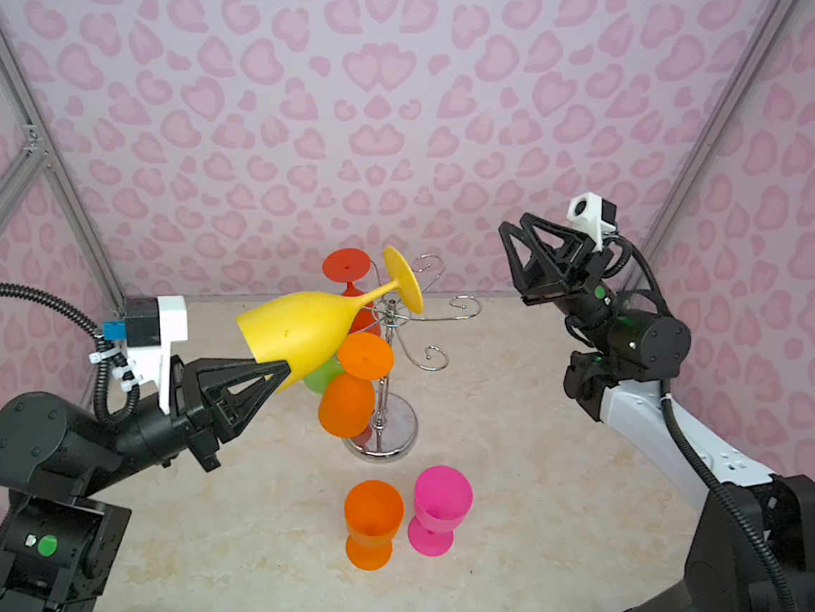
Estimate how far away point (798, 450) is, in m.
0.821
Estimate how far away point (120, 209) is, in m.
1.081
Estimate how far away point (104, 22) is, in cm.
82.5
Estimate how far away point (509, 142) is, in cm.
98.5
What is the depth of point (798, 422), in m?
0.821
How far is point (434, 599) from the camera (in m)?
0.822
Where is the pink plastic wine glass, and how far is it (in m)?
(441, 494), 0.761 m
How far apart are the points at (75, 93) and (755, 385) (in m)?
1.250
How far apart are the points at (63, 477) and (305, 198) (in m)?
0.788
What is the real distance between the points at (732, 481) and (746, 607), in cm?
10.2
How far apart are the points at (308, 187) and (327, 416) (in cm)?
48.2
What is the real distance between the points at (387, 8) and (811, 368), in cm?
84.1
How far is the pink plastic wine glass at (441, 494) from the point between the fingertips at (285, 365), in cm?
38.9
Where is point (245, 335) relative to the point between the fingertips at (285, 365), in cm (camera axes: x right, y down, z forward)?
-3.4, -2.7, -1.0
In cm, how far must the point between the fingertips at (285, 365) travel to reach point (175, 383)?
9.6
